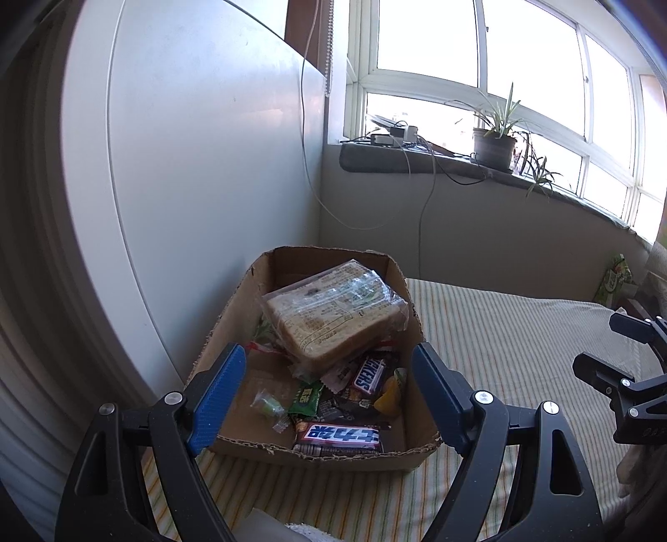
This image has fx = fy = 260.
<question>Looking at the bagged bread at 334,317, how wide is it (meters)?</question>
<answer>Approximately 0.113 meters.</answer>
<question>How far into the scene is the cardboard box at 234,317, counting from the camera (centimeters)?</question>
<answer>Looks like 22.9 centimeters.</answer>
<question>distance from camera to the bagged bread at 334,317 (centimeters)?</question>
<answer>I'd say 21.9 centimeters.</answer>
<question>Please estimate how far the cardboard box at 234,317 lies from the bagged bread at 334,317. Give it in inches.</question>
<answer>Best guess: 3.7 inches.</answer>
